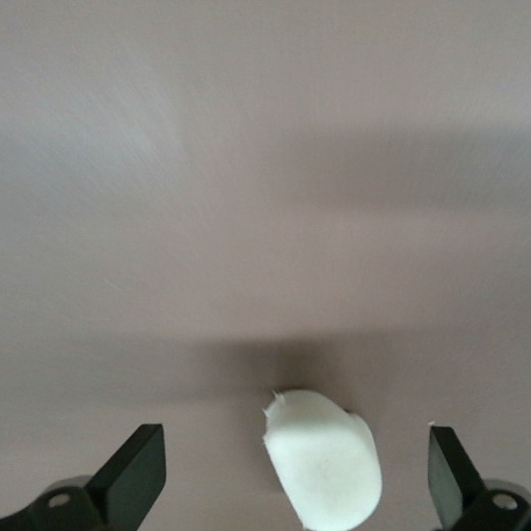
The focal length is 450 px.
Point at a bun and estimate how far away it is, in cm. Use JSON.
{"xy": [324, 459], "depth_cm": 18.4}
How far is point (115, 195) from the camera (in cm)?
17.9
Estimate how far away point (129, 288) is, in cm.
19.1
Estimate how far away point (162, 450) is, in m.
0.151
